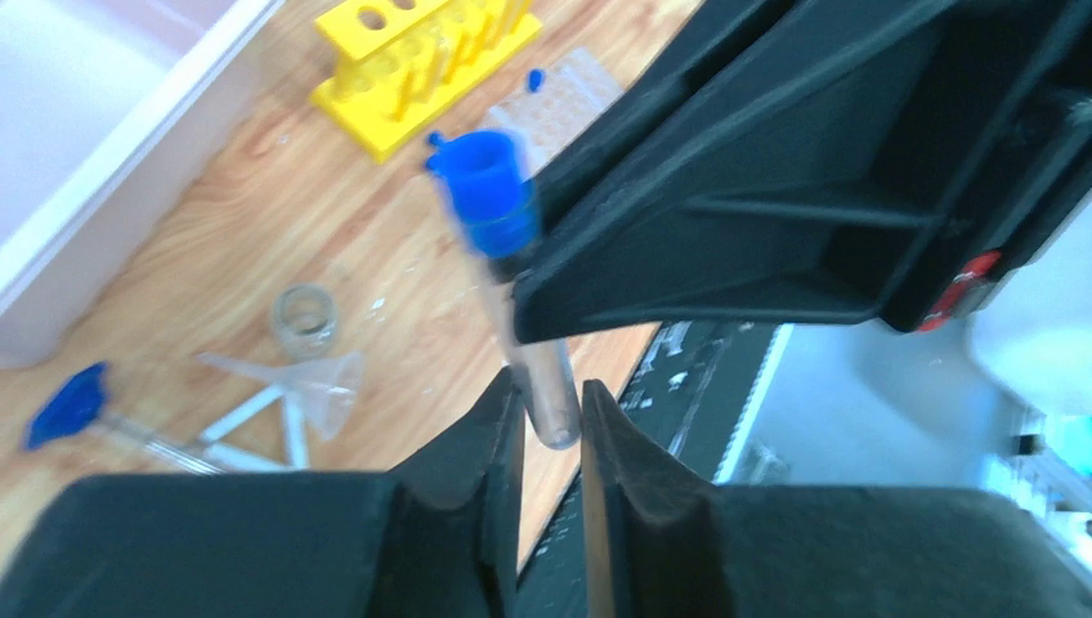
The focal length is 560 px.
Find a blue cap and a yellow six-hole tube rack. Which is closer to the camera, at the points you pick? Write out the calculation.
Blue cap: pixel (475, 166), depth ≈ 8.1 cm
Yellow six-hole tube rack: pixel (423, 48), depth ≈ 47.3 cm
Depths: 8.1 < 47.3
Answer: blue cap
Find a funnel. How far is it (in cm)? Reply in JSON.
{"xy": [320, 383], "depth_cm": 39.1}
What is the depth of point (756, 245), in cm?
10.9
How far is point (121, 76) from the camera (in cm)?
39.9
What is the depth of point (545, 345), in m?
0.116
